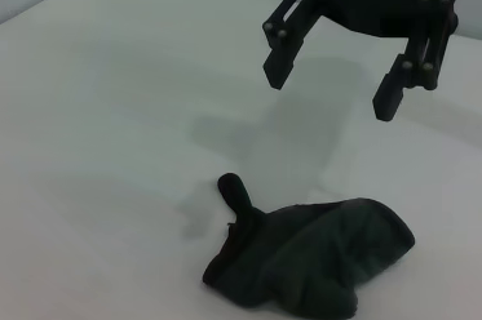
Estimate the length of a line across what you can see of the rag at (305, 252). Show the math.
Physical span ~ 10.0 cm
Edge pixels: (226, 238), (386, 268)
Span in pixels = sqrt((386 - 226)**2 + (268 - 238)**2) = 163 px
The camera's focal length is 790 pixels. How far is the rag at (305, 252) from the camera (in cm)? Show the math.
Depth = focal length * physical span / span in pixels = 790 * 10.0 / 163 = 48.5 cm
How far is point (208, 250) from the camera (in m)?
0.498
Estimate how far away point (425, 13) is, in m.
0.441
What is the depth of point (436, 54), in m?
0.441
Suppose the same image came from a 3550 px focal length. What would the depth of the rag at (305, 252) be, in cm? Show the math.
Depth = focal length * physical span / span in pixels = 3550 * 10.0 / 163 = 217.8 cm
